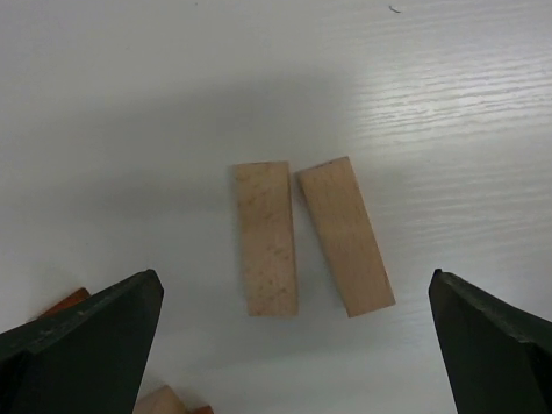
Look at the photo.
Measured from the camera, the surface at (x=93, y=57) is 0.227 meters away.
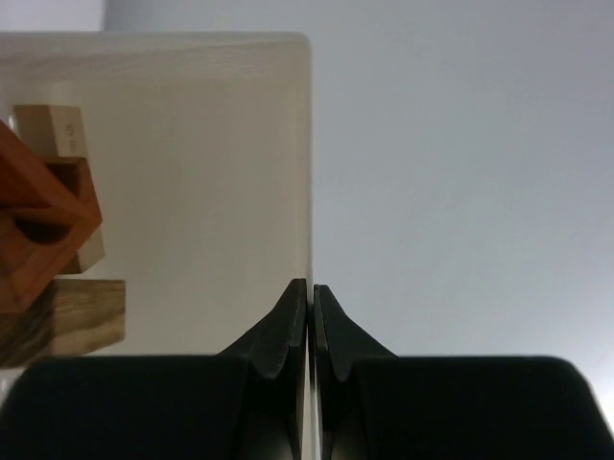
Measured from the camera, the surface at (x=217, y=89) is 0.193 meters away.
